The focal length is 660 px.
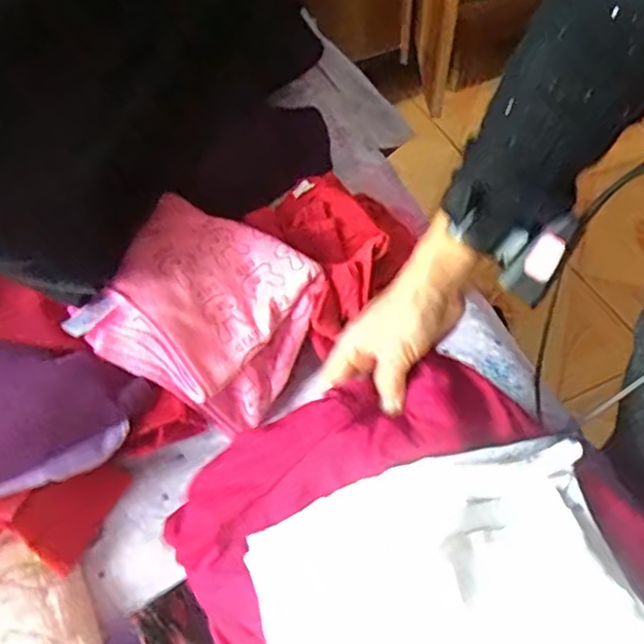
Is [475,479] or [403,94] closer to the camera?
[475,479]

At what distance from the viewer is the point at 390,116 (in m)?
1.106

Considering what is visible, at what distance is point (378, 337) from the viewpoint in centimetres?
49.6

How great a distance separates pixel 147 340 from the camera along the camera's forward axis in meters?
0.547

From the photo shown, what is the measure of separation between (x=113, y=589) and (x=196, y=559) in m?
0.096

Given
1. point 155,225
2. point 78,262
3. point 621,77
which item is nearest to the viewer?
point 621,77

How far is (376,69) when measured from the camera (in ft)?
5.803

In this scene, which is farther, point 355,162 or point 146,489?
point 355,162

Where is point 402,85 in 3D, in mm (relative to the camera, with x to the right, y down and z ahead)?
(221, -653, 1822)

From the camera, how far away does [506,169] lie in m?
0.437

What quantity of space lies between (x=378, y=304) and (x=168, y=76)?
1.190 feet

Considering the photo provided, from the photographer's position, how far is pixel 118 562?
1.775 ft

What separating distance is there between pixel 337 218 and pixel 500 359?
0.725ft

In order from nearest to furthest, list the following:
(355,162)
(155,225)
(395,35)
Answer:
(155,225), (355,162), (395,35)

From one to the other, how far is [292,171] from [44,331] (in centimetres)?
40.5

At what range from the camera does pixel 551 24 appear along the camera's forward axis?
0.400 meters

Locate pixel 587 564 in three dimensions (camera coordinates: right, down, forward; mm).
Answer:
(182, 167, 454)

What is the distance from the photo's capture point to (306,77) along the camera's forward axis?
3.073ft

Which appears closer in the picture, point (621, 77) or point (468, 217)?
point (621, 77)

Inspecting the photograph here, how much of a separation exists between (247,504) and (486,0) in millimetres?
1691

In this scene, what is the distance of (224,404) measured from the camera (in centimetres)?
59.5

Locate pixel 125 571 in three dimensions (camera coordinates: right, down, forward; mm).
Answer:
(-159, 202, 536)

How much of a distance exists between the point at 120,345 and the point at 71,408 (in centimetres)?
6.3
